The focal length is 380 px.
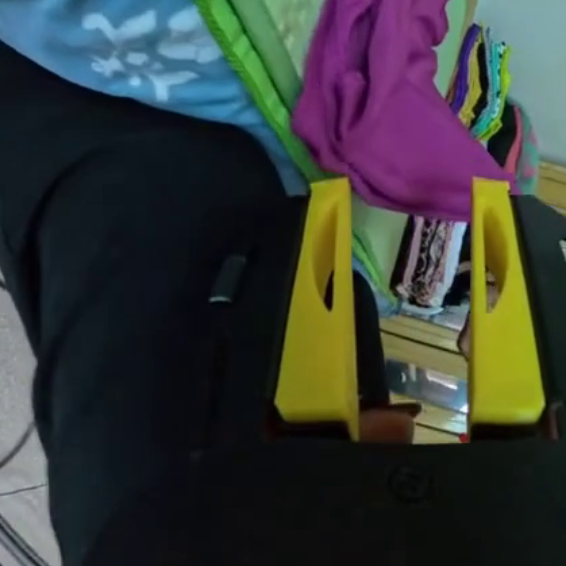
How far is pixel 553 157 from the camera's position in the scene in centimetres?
132.7

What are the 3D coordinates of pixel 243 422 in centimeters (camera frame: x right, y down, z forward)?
(-0.8, 2.6, 7.2)

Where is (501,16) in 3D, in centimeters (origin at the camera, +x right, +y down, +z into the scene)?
(60.4, -77.6, 79.1)

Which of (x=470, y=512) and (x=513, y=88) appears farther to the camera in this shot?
(x=513, y=88)

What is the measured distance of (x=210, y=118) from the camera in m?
0.17

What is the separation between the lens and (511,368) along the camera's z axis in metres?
0.06

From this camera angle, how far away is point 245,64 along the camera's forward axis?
0.13m

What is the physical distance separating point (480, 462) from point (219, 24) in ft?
0.44

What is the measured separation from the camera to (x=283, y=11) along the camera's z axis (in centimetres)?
12.5

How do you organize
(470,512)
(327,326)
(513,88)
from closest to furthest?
(470,512) → (327,326) → (513,88)

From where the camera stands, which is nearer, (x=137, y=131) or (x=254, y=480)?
(x=254, y=480)

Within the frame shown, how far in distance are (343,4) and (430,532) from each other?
8.19 inches

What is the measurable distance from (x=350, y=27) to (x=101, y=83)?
124mm

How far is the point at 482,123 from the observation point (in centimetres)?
80.5

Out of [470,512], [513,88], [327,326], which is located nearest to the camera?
[470,512]

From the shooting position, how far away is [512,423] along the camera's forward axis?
0.195 ft

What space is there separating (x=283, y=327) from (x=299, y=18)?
131mm

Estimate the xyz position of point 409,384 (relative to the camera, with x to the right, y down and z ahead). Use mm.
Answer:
(485, 423, 1471)

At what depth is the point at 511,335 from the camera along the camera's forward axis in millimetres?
68

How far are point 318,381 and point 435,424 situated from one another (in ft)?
5.16

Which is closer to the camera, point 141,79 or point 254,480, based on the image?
point 254,480

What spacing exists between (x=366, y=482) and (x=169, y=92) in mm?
158

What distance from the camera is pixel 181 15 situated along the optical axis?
0.10 metres
